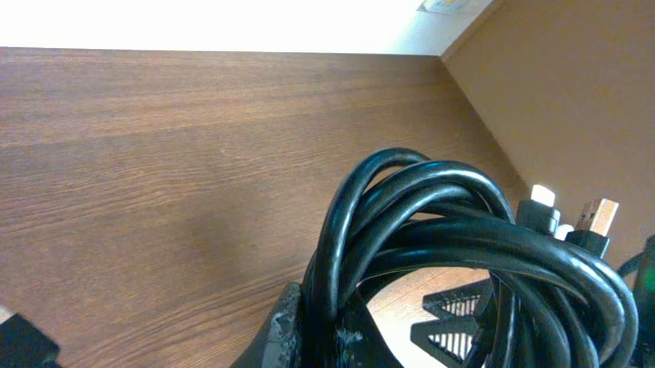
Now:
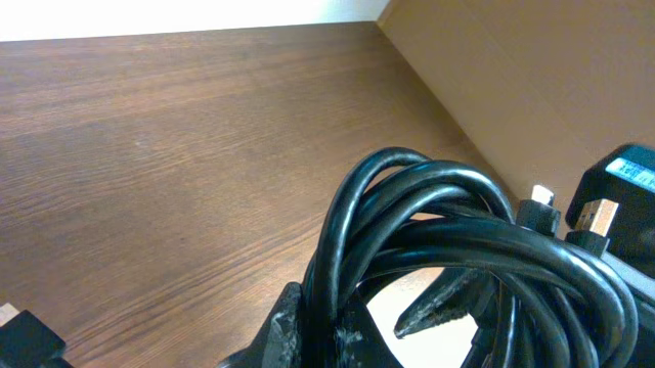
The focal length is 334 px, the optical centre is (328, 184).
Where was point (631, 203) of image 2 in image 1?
moved
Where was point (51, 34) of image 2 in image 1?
[163, 46]
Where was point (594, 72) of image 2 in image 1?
out of view
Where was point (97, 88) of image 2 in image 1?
[194, 97]
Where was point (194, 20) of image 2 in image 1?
[281, 43]
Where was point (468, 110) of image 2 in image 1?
[525, 153]
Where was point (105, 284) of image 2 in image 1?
[186, 278]
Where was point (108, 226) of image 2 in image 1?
[193, 224]
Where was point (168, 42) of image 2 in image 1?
[255, 60]
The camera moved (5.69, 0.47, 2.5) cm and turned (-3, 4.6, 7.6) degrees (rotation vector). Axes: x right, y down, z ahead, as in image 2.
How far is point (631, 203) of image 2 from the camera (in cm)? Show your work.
Same point in image 1: it moved, so can't triangulate
Estimated depth ≈ 14.1 cm
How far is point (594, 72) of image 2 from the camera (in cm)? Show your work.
Same point in image 1: out of view, so can't triangulate
Estimated depth ≈ 64.2 cm
